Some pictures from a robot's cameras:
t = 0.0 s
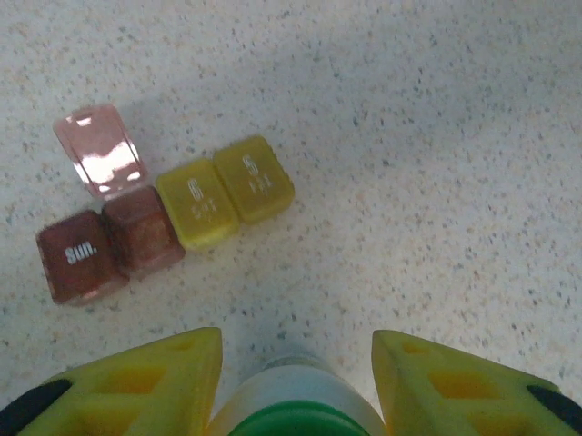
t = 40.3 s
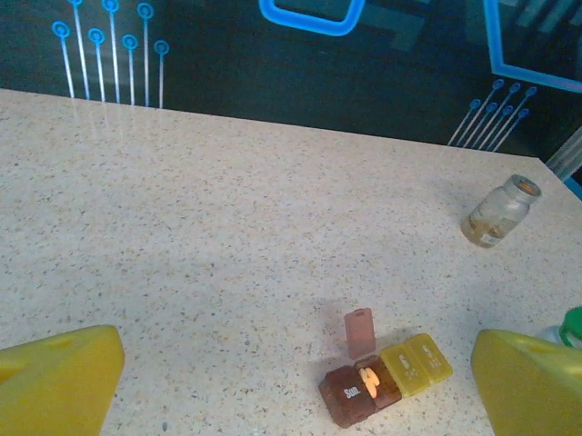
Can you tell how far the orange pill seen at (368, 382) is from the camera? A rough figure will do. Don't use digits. Eleven inches
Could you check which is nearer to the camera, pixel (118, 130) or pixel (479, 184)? Pixel (118, 130)
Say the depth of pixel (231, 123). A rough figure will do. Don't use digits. Twenty-one inches
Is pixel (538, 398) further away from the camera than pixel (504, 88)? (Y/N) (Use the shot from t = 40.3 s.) N
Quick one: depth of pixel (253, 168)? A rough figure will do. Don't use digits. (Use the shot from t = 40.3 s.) Eighteen inches
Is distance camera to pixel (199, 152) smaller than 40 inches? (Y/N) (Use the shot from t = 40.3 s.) Y
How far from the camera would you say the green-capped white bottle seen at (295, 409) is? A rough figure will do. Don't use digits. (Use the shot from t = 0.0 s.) Three inches
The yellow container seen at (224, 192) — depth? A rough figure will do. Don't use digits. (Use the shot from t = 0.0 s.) Seven inches
